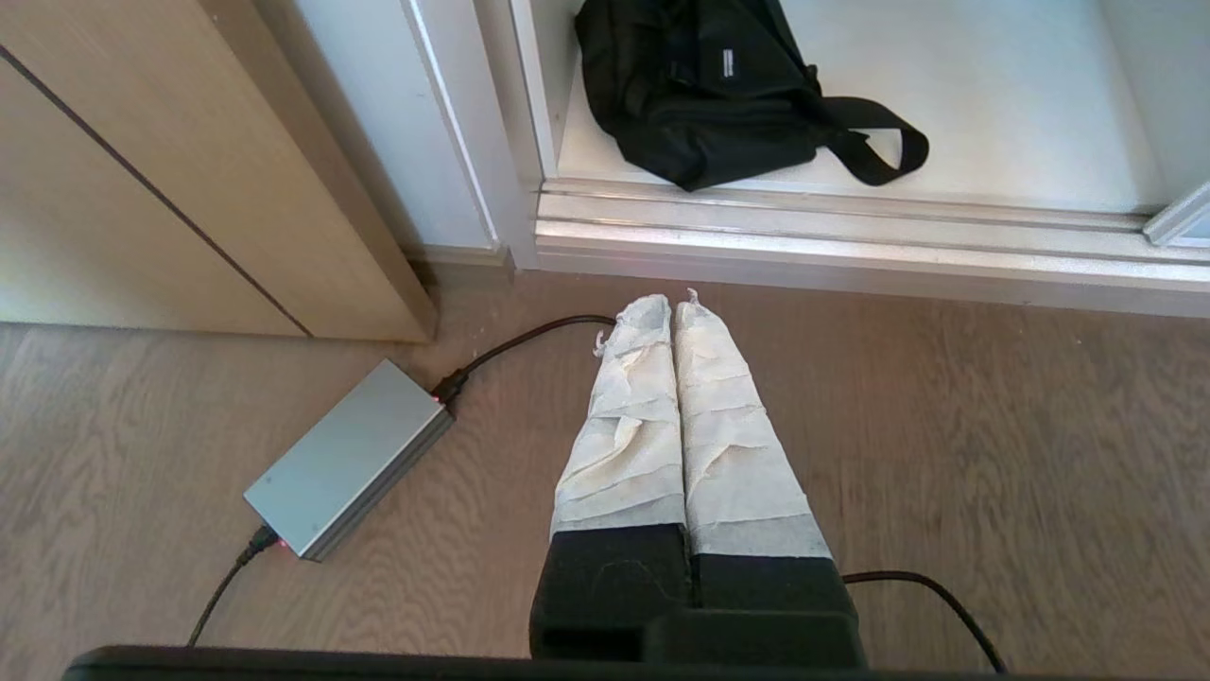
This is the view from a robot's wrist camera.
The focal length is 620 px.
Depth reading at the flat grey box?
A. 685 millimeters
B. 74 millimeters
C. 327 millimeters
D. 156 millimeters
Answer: A
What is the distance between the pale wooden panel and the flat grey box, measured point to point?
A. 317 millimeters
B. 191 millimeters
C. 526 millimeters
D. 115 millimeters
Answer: A
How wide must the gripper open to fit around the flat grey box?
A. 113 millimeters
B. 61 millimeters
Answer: A
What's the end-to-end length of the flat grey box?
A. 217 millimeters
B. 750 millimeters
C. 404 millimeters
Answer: A
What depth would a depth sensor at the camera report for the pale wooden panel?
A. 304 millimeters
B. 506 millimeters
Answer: B
